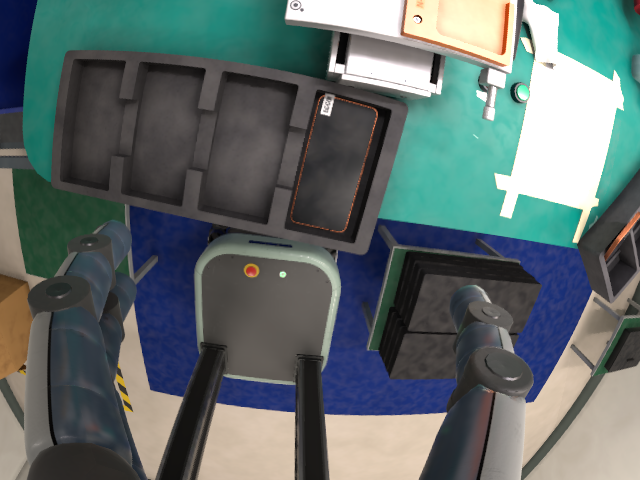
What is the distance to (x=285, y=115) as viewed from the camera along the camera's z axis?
37.0cm

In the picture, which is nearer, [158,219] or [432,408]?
[158,219]

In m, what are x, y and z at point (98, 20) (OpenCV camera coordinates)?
(-0.303, -0.300, 0.310)

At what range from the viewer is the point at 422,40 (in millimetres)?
244

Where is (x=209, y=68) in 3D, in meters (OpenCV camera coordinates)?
(-0.123, -0.191, 0.321)

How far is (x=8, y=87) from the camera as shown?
71.7cm

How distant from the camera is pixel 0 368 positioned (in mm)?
1031

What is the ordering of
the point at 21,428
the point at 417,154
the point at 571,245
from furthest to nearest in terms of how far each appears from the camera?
1. the point at 21,428
2. the point at 571,245
3. the point at 417,154

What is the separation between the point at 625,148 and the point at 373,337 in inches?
36.85

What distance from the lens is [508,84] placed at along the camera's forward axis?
0.369 m

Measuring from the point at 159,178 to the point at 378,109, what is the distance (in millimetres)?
288

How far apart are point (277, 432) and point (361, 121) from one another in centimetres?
181.3

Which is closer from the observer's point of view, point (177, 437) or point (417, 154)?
point (417, 154)

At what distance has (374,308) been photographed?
1385 millimetres

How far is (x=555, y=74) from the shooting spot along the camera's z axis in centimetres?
36.0

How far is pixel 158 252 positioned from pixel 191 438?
0.782 m

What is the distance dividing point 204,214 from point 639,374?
2.584 m

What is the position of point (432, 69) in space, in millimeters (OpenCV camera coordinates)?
(124, -188, 317)

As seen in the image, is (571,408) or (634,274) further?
(571,408)

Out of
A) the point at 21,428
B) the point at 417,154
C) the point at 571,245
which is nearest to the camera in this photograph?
the point at 417,154

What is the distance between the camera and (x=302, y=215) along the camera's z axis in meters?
0.405

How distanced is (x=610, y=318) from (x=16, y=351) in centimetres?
354.0

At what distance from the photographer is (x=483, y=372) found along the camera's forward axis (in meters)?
0.074
